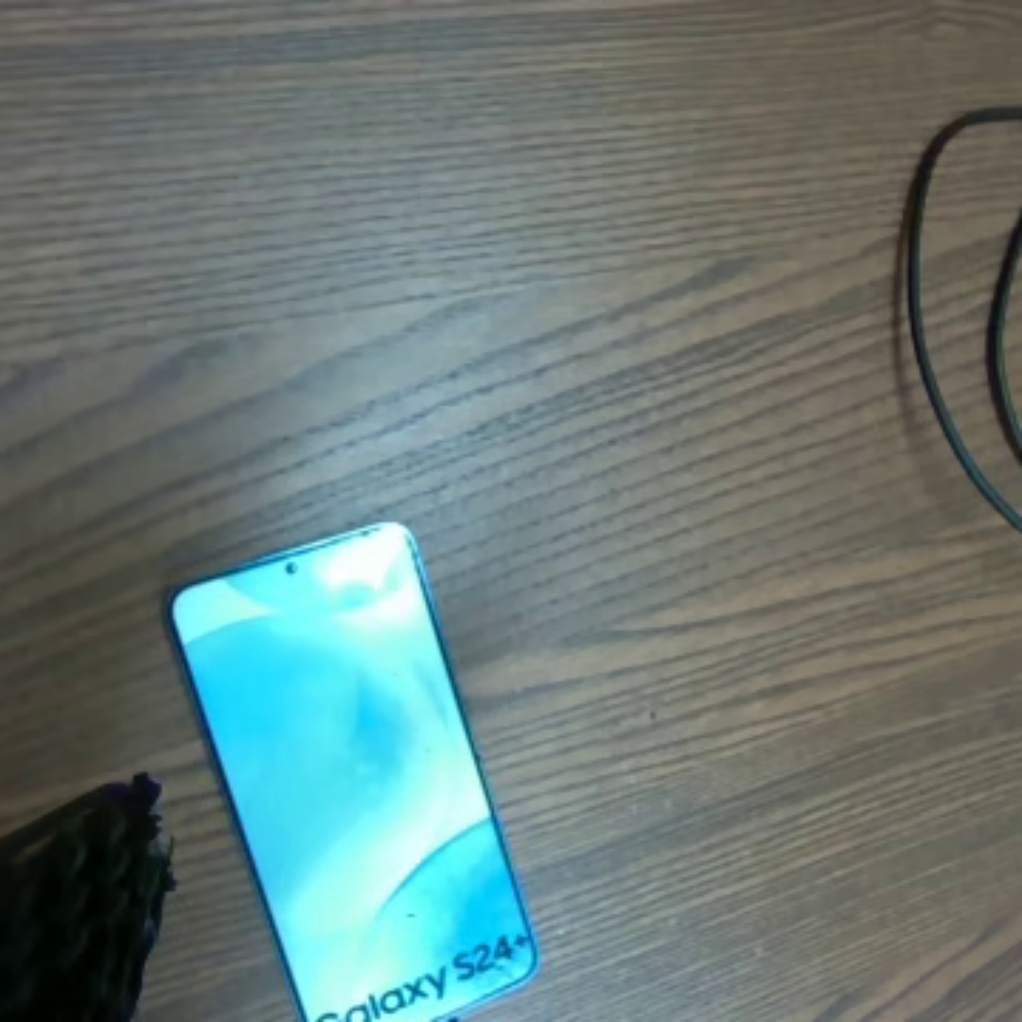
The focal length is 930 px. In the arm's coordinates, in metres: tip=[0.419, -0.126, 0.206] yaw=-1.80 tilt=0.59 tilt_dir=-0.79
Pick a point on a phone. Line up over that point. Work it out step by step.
Phone: pixel (308, 637)
Spot straight below the gripper: (377, 641)
Offset right in the image ≈ -0.021 m
Offset up in the image ≈ 0.001 m
Image right, in the arm's axes = (cos(yaw), sin(yaw)) = (cos(-1.80), sin(-1.80)) = (-0.227, -0.974)
Image up, in the arm's axes = (-sin(yaw), cos(yaw)) = (0.974, -0.227)
Move = offset right × image right + offset up × image up = -0.021 × (-0.227, -0.974) + 0.001 × (0.974, -0.227) = (0.006, 0.020) m
Target = tip + move = (0.419, -0.126) + (0.006, 0.020) = (0.425, -0.106) m
Length of the move = √(0.006² + 0.020²) = 0.021 m
Lined up before the move (within 0.02 m)? 0.021 ≥ 0.02, so no
